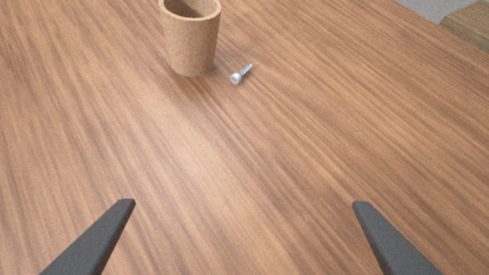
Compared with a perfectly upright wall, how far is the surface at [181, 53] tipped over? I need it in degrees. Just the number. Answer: 5
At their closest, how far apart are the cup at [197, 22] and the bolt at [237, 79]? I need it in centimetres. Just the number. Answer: 2.2
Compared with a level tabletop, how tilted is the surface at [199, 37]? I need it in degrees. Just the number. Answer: 86
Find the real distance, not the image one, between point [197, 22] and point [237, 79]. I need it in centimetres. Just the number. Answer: 5.9
